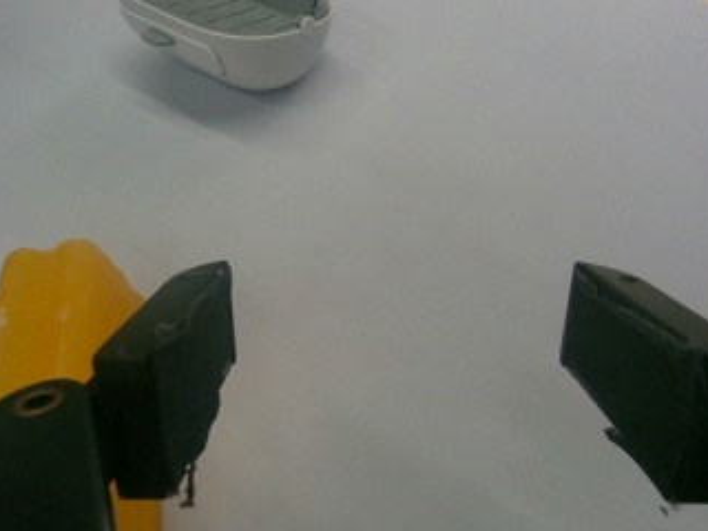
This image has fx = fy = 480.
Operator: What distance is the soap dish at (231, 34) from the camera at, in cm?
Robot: The depth is 26.0 centimeters.
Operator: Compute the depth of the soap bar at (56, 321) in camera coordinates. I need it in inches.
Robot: Roughly 5.7 inches.
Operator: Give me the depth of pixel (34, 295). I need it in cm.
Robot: 15.0 centimeters from the camera.
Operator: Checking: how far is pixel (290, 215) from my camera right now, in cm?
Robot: I'd estimate 24.5 centimeters.
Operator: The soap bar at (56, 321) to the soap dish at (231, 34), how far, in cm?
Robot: My estimate is 18.5 centimeters.
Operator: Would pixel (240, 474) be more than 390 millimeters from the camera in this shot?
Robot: No
